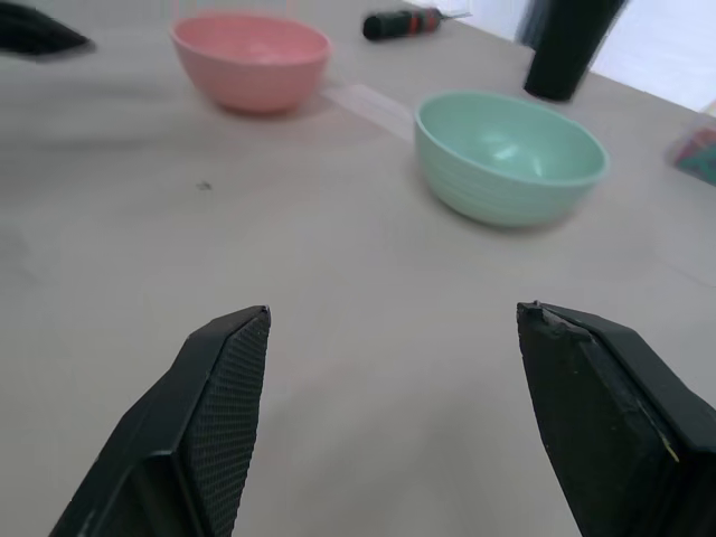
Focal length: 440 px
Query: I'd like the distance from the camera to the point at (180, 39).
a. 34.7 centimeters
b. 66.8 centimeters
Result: a. 34.7 centimeters
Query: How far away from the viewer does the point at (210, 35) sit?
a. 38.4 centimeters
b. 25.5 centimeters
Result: a. 38.4 centimeters
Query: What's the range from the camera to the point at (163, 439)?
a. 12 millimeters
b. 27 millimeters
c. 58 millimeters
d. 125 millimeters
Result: c. 58 millimeters
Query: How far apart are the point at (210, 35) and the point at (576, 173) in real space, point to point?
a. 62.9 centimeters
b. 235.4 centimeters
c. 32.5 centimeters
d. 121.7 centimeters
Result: c. 32.5 centimeters
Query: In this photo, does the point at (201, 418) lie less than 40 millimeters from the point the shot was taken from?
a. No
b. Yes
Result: a. No
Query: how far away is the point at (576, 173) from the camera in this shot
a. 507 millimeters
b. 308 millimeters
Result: b. 308 millimeters
